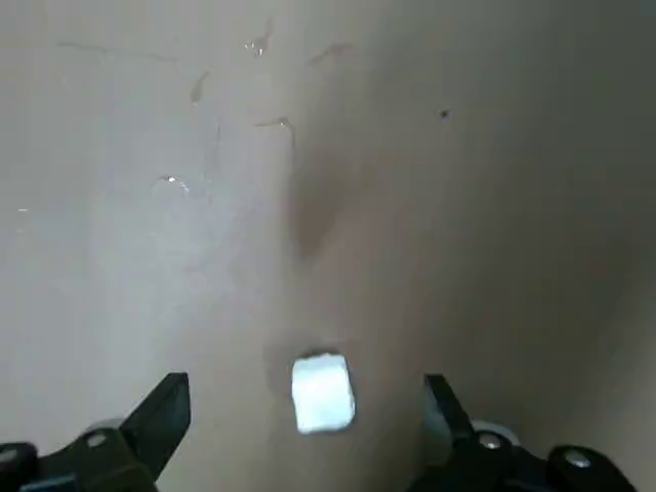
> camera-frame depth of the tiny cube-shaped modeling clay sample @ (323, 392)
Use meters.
Maybe 0.231 m.
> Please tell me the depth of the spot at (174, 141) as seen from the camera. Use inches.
Somewhere near 8.5 in.
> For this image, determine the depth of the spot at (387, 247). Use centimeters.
I'd estimate 22.6 cm.
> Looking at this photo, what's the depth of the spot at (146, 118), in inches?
8.4 in or so.
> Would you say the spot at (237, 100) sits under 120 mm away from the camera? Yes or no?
no
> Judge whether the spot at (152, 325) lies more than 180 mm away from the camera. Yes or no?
yes
